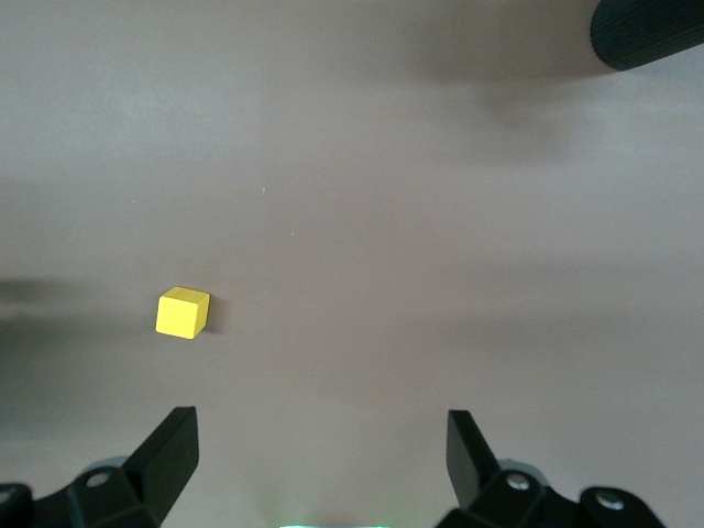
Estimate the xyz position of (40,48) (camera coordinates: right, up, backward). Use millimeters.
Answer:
(-383, 264, -514)

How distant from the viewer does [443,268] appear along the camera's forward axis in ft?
1.889

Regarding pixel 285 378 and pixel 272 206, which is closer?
pixel 272 206

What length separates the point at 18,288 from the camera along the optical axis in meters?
0.583

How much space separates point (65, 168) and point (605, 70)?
693 millimetres

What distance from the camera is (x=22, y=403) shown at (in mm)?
624

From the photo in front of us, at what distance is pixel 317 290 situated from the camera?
583 mm

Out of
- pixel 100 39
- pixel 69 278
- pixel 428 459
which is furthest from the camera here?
pixel 428 459

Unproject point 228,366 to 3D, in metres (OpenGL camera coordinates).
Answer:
(-0.182, -0.145, -0.610)

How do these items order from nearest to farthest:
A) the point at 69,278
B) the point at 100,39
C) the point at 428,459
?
the point at 100,39
the point at 69,278
the point at 428,459

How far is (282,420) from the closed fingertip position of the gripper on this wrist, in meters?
0.506

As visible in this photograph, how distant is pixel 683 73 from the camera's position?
20.44 inches

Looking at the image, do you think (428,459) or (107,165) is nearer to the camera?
(107,165)

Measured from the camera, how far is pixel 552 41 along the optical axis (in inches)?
20.12

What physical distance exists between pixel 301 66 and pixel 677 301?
0.595 meters

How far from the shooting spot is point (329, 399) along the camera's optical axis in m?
0.622

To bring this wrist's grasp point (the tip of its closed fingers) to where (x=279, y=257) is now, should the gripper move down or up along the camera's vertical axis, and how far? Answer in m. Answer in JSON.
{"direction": "up", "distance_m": 0.070}

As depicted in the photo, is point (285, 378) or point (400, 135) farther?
point (285, 378)

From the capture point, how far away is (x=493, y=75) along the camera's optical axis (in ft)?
1.705

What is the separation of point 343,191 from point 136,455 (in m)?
0.462

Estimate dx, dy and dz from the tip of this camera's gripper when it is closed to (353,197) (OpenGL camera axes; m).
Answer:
(0.009, 0.148, -0.390)

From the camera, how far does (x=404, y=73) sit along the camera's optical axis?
0.520 meters

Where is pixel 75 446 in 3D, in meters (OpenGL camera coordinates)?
(-0.425, -0.274, -0.641)

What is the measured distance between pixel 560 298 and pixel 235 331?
45.3cm

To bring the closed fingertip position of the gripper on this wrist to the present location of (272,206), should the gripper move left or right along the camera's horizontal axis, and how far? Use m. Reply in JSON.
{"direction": "left", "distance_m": 0.097}

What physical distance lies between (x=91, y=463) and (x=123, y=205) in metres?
0.407

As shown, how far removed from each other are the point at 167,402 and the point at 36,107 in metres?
0.429
